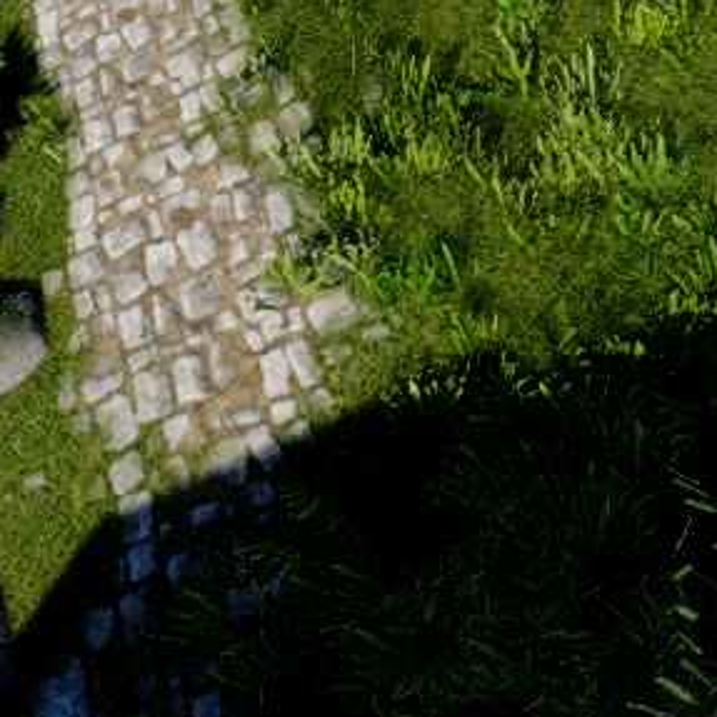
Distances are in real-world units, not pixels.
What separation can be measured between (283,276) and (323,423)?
1.12 metres

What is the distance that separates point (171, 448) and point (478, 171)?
10.1 feet

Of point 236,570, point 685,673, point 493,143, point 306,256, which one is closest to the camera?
point 685,673

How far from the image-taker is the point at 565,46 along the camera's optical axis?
6375 mm

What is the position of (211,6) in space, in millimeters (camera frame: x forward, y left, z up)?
(7354, 1460, 3500)

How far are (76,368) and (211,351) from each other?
46.0 inches

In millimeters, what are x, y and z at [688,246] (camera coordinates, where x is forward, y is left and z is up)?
(5474, -2119, 779)

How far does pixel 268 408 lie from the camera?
5.77 meters

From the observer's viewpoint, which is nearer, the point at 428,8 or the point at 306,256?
the point at 306,256

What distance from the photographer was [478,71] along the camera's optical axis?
667 centimetres

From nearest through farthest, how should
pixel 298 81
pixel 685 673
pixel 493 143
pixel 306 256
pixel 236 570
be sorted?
pixel 685 673 → pixel 236 570 → pixel 306 256 → pixel 493 143 → pixel 298 81

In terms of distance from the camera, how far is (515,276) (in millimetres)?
5713

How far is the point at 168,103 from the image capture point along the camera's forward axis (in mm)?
7039

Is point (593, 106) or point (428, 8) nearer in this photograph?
point (593, 106)

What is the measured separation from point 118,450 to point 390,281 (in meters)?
2.35

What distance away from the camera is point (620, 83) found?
20.1ft

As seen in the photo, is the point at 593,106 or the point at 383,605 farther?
the point at 593,106

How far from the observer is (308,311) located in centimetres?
596

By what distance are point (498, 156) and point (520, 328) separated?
58.6 inches

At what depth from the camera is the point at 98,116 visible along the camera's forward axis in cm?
722

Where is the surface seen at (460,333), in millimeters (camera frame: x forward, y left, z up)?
(5431, -644, 203)

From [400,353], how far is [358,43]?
3094mm

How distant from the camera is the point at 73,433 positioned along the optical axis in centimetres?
609
